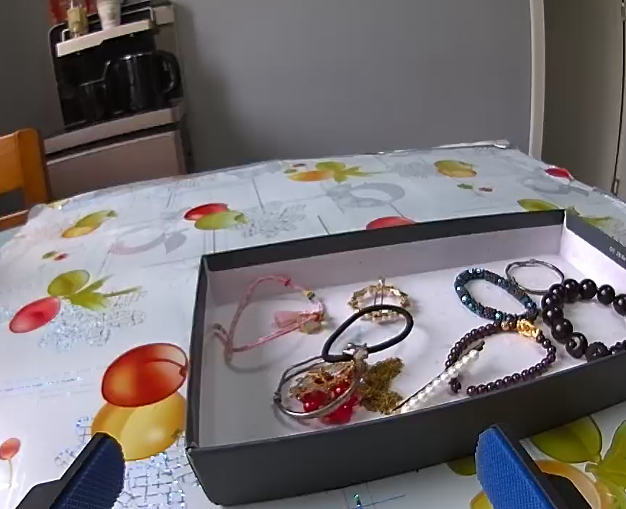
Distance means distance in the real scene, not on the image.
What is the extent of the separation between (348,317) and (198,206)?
11.62 inches

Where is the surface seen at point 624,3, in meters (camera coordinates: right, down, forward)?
(1.599, -1.370, 1.605)

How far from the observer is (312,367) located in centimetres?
23.6

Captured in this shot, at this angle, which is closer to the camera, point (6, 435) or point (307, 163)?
point (6, 435)

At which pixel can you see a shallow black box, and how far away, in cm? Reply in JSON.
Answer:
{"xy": [373, 466], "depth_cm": 16.3}

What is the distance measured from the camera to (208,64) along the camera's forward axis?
51.24 inches

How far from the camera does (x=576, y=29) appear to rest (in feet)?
5.572

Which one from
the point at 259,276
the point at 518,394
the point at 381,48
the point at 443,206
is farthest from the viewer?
the point at 381,48

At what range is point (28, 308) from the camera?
332 millimetres

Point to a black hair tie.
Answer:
[367, 331]

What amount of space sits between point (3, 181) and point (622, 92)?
8.552 ft

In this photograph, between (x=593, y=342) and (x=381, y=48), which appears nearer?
(x=593, y=342)

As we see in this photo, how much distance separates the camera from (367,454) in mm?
159

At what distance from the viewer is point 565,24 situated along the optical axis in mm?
1682

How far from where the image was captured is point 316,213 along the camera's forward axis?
45.6cm

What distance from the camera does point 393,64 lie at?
1.405 metres

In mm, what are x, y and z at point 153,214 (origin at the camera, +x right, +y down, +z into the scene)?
(-190, -52, 507)

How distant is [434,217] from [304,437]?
0.325 m

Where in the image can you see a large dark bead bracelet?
(600, 317)

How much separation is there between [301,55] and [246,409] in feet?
4.409

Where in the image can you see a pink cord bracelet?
(270, 314)

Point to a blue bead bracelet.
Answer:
(492, 294)
